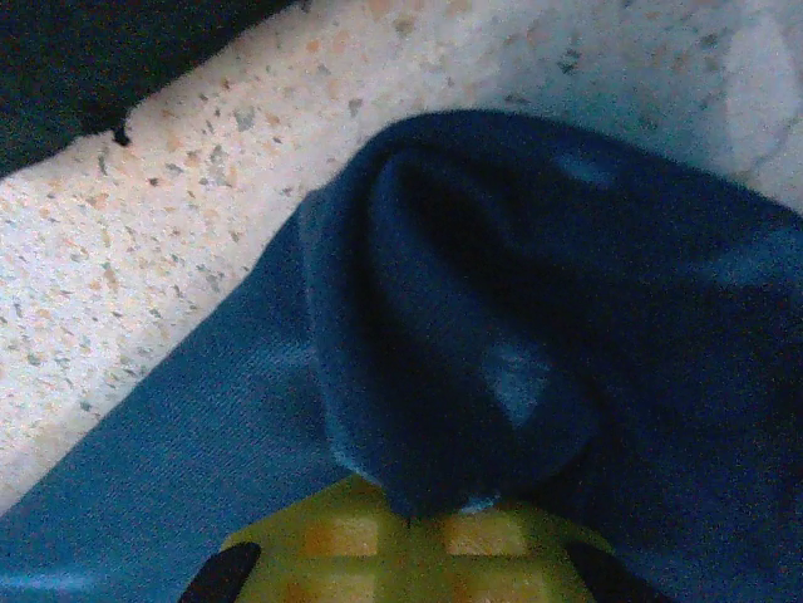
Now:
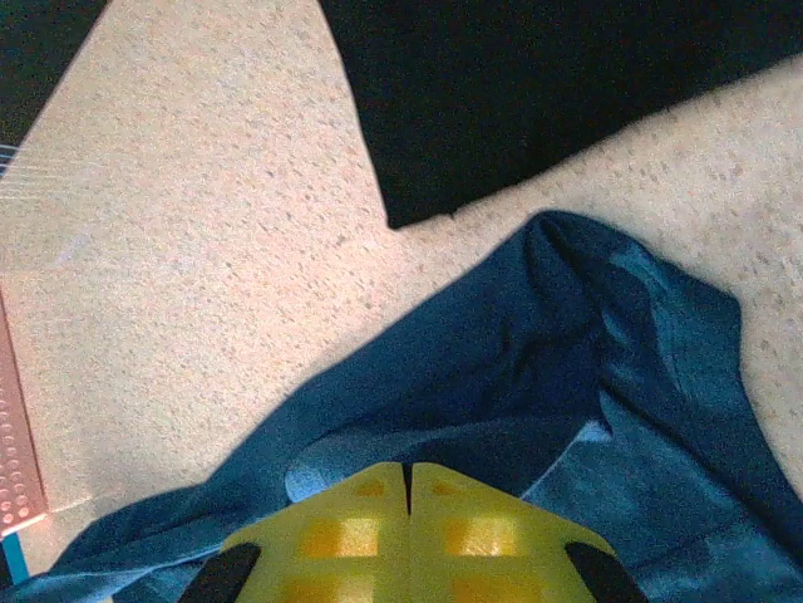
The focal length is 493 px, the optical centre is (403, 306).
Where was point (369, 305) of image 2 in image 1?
[35, 359]
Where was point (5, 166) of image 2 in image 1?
out of view
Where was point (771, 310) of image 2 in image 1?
out of view
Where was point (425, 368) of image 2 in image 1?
[186, 500]
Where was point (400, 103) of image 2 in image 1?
out of view
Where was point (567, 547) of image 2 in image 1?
on the gripper
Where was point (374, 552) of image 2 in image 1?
on the gripper
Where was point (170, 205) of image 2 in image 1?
out of view
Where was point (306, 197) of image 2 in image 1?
out of view
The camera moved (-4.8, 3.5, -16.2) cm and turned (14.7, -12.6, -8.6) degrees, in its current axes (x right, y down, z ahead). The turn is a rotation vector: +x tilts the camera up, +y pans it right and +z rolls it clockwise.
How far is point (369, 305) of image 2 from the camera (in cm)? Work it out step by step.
In image 1: (35, 359)
Lens distortion: small
Corrected for the turn = (35, 359) rotated by (-14.7, 12.6, 8.6) degrees = (158, 433)
Parallax in x = 158 - 369 = -211 px
Pixels from centre = 158 - 403 = -245 px
Depth = (focal length * move right - pixels from centre * move ahead) / parallax = (493 * (-4.8) - (-245) * (-16.2)) / (-211) = (-2366.4 - 3969) / (-211) = -6335.4 / (-211) = 30.0 cm
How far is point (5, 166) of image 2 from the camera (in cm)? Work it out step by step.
In image 1: out of view, so can't triangulate
Estimated depth ≈ 54.8 cm
